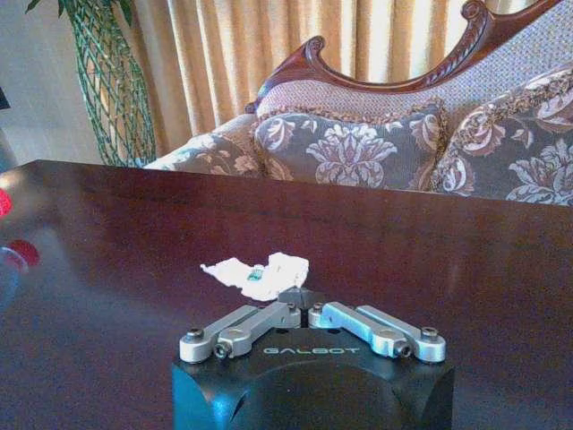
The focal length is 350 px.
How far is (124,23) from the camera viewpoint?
6.699 ft

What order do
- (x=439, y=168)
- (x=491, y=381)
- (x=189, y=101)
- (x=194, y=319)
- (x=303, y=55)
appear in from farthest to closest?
(x=189, y=101) → (x=303, y=55) → (x=439, y=168) → (x=194, y=319) → (x=491, y=381)

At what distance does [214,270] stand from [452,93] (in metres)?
1.312

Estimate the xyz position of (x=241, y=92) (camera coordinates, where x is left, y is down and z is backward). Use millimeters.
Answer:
(259, -796, -2228)

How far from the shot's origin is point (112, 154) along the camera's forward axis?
1.904 metres

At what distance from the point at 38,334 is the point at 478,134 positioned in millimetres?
1197

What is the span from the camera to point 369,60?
1.849 metres

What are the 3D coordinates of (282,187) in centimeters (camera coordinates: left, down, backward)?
(0.0, -3.2, -37.5)

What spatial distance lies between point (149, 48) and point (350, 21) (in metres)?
1.303

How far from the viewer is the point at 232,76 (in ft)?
7.133

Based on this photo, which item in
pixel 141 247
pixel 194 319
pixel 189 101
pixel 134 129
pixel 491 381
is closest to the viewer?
pixel 491 381

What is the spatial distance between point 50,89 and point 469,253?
270.5 centimetres

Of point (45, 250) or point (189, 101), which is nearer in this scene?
point (45, 250)

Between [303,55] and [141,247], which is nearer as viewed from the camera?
[141,247]

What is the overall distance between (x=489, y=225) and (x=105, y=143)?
196.3 centimetres

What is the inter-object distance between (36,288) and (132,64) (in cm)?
175.2

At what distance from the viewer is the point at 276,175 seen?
53.89 inches

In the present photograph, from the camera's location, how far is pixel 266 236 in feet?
0.974

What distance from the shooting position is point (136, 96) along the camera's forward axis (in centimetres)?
180.4

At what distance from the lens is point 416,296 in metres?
0.222

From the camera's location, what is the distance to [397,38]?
5.753ft

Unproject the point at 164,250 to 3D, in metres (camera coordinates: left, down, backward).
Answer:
(0.098, 0.027, -0.292)

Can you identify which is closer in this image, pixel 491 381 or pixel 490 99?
pixel 491 381
